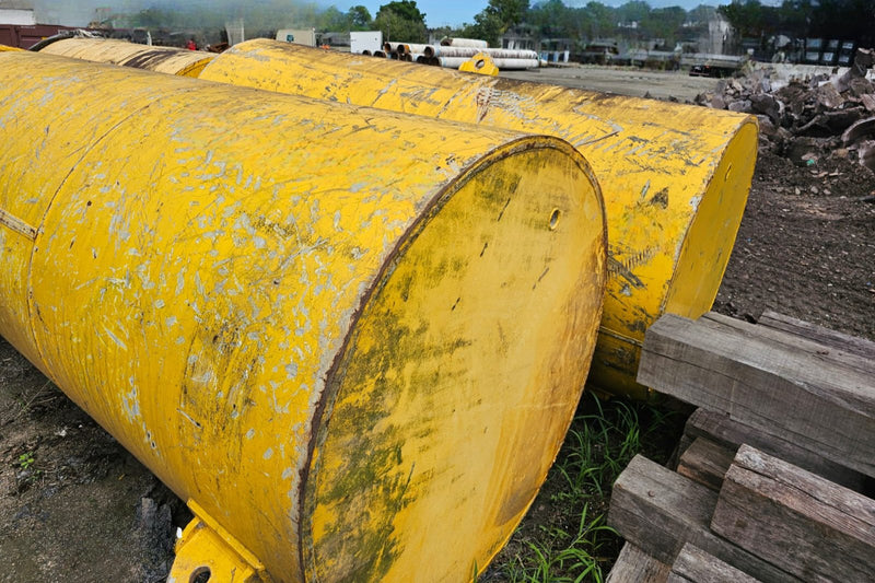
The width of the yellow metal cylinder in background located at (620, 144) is 136 centimeters.
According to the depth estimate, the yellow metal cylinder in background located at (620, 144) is 347 centimeters from the camera.
